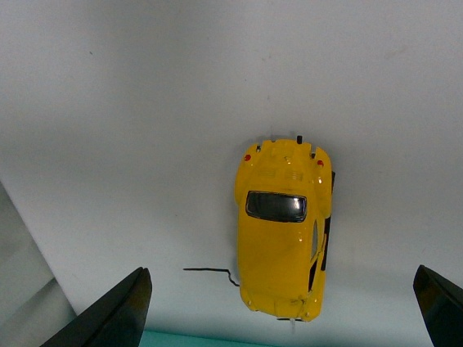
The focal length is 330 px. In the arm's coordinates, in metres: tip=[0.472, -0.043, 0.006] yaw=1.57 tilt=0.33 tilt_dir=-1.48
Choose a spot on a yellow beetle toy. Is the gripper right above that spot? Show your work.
Yellow beetle toy: at (282, 228)
Going straight down, the gripper lands at: (301, 203)
Gap right in the picture ≈ -0.006 m
Gap up in the picture ≈ -0.011 m
Picture right, in the arm's axes = (cos(yaw), sin(yaw)) = (cos(1.57), sin(1.57)) = (0.001, 1.000)
Picture up, in the arm's axes = (-sin(yaw), cos(yaw)) = (-1.000, 0.001)
Move = gap right × picture right + gap up × picture up = -0.006 × (0.001, 1.000) + (-0.011) × (-1.000, 0.001) = (0.011, -0.006) m
Target = tip + move = (0.472, -0.043) + (0.011, -0.006) = (0.483, -0.049) m
Length of the move = √(0.011² + (-0.006)²) = 0.013 m
Lined up (within 0.02 m)? 0.013 < 0.02, so yes
